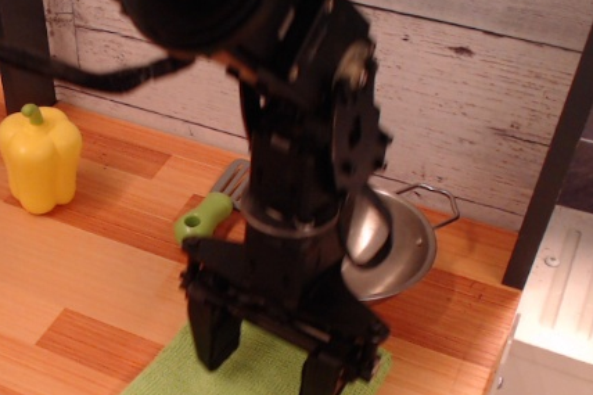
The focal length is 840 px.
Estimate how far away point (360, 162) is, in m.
0.323
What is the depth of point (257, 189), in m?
0.335
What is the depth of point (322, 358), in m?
0.360
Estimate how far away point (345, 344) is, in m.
0.359
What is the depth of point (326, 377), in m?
0.365
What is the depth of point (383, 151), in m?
0.334
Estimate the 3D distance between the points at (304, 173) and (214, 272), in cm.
9.2
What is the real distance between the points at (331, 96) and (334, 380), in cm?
13.3
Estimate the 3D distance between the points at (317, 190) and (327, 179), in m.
0.006
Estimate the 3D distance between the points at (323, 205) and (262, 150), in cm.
3.5
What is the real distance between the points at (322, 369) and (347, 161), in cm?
9.7
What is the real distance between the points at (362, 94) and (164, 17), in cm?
9.4
